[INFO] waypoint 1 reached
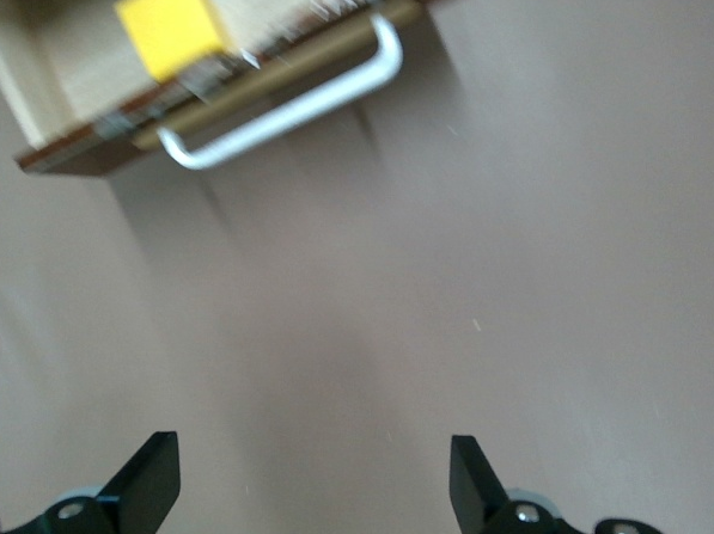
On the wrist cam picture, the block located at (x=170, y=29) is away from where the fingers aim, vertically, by 19.6 cm up.
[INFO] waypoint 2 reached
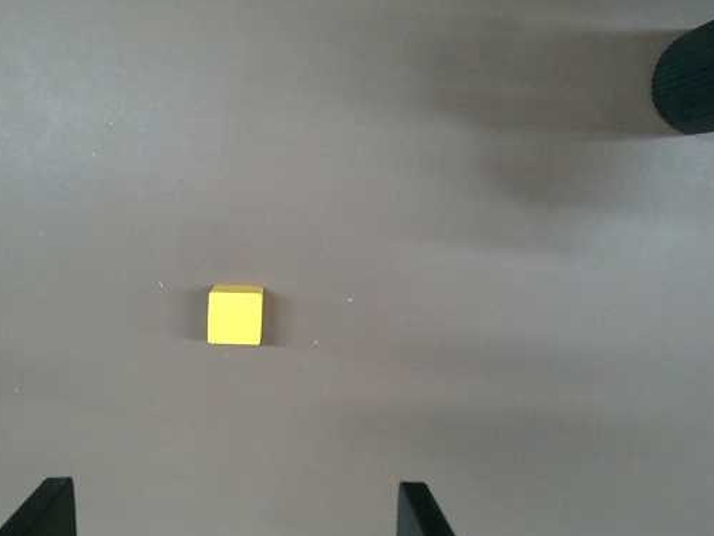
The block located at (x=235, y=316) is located 34.4 cm from the end effector's fingertips.
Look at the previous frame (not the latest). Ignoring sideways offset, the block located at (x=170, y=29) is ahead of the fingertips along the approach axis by 14.0 cm.
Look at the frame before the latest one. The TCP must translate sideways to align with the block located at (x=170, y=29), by 9.7 cm to the left.
